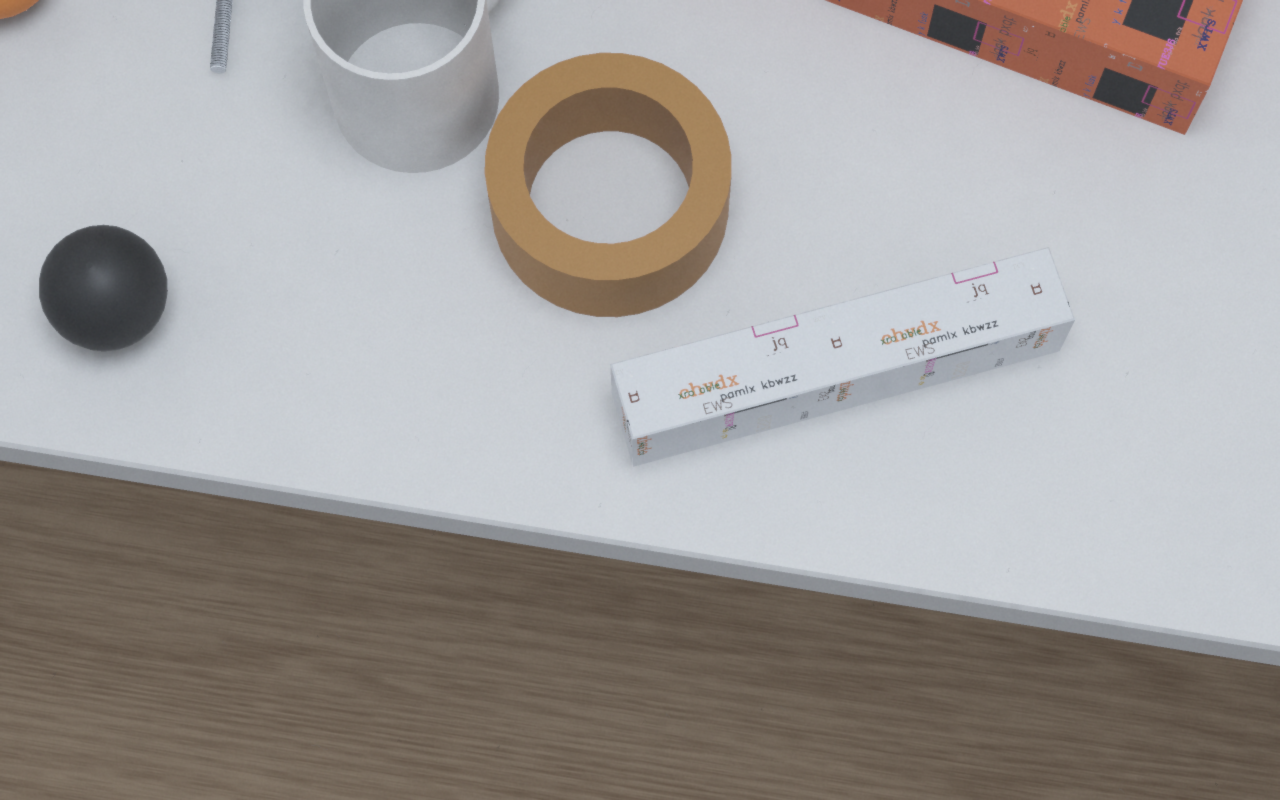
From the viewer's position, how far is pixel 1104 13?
1077 millimetres

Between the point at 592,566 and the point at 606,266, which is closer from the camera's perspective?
the point at 606,266

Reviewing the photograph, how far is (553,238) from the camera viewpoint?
3.452ft

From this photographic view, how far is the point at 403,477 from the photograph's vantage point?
1069 millimetres

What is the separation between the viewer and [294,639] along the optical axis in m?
1.773

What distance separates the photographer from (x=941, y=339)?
3.416 ft

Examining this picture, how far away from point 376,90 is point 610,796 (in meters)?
0.828

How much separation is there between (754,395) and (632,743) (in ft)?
2.494

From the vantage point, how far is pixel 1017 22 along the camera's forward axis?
1.085 metres

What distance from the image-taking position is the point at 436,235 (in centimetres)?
110.5

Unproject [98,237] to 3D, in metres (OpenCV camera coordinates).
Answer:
(-0.239, -0.072, 1.049)

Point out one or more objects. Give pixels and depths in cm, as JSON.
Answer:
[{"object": "ball", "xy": [103, 288], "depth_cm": 104.0}]

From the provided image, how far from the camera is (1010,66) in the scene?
1.125 meters

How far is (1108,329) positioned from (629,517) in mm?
237

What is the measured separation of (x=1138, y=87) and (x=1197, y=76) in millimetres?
34

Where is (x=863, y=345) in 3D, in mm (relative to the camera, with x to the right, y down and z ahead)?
(98, -24, 1041)
